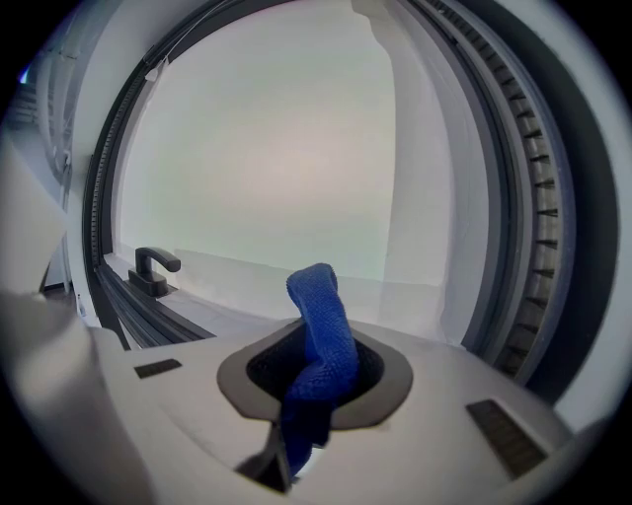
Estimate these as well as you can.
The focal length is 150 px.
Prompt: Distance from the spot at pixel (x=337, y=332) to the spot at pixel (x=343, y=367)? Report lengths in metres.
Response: Approximately 0.019 m.

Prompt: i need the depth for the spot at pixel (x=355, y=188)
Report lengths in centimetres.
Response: 10.5 cm or so.

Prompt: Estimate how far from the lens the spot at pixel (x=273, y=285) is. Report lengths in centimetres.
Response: 12.5 cm, roughly.

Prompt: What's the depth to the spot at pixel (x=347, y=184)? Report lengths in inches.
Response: Roughly 4.2 in.

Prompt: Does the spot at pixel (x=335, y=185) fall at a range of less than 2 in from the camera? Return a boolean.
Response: false

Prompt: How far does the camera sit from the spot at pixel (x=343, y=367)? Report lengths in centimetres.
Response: 6.5 cm from the camera.

